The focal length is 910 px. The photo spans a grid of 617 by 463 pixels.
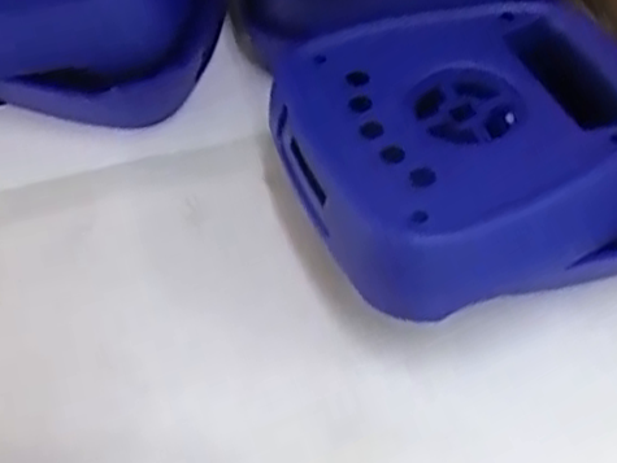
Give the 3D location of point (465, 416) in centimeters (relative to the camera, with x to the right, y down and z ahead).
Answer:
(6.8, 8.1, 41.1)

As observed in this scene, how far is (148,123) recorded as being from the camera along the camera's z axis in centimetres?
54.0

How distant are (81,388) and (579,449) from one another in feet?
0.728

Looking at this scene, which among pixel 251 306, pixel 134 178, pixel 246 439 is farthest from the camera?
pixel 134 178

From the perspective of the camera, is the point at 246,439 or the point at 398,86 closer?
the point at 246,439

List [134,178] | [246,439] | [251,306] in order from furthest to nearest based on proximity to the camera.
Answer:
[134,178]
[251,306]
[246,439]

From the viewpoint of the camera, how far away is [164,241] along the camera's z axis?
0.475 m

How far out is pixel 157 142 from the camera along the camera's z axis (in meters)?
0.529

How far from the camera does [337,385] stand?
422mm

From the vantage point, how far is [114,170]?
1.653 feet

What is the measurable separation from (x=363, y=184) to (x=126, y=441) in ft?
0.499

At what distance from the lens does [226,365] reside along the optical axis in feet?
1.394

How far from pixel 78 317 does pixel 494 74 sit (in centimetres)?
24.1

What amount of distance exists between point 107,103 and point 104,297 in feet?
0.395

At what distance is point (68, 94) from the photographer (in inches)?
20.32

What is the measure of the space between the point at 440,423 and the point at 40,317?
20.4cm

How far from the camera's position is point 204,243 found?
47.5 centimetres

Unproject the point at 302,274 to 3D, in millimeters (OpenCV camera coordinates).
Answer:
(-4, 21, 463)

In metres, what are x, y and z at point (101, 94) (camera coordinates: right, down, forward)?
(-0.118, -0.079, 0.509)

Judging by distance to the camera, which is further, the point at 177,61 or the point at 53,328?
the point at 177,61

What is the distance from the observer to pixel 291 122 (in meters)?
0.449

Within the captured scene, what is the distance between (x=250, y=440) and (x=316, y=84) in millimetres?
177

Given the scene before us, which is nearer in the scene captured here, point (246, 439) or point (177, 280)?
point (246, 439)
